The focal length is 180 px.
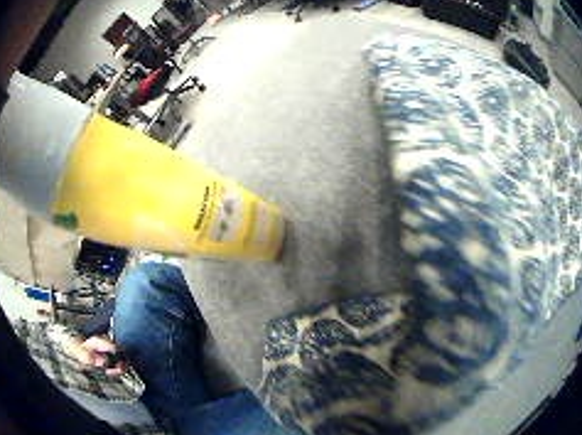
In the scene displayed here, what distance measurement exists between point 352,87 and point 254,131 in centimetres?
11.5

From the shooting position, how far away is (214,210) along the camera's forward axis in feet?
0.279

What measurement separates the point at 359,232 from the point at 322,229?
2.6cm

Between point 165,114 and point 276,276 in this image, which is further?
point 165,114

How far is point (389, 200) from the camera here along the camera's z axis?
0.380 feet

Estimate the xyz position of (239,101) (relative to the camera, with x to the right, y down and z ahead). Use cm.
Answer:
(-7.1, -15.6, 21.6)

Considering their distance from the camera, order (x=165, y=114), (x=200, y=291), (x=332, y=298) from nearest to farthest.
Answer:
1. (x=332, y=298)
2. (x=200, y=291)
3. (x=165, y=114)

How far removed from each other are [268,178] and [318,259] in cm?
8.3

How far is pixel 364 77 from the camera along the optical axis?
0.484ft

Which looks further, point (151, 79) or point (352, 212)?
point (151, 79)

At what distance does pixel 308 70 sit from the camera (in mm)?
183

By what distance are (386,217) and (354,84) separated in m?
0.138

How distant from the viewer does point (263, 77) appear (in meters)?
0.212

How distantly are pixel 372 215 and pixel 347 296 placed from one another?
55 mm

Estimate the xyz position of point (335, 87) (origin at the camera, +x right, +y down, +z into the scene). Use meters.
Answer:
(0.047, -0.134, 0.160)

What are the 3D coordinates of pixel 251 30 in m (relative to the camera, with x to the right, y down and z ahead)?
(-0.453, -2.111, 1.423)

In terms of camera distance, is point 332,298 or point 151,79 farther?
point 151,79

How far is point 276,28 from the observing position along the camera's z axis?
4.011 feet

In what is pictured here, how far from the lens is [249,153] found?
18.3 centimetres

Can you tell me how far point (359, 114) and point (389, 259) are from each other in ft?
0.399

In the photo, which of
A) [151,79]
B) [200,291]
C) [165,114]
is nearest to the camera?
[200,291]

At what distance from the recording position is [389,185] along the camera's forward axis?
4.64 inches

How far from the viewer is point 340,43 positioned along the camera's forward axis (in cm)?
17.5
